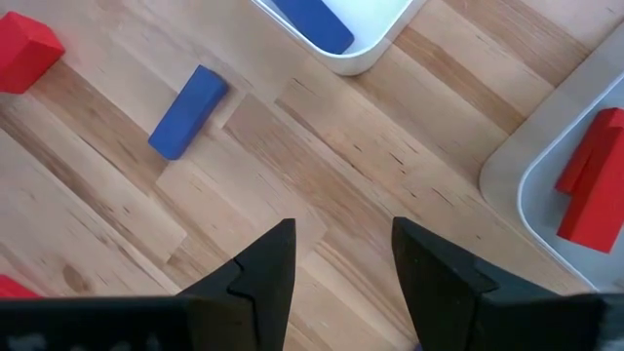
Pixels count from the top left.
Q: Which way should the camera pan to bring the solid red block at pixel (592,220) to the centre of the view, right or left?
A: Right.
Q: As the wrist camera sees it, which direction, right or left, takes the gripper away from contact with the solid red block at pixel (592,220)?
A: Left.
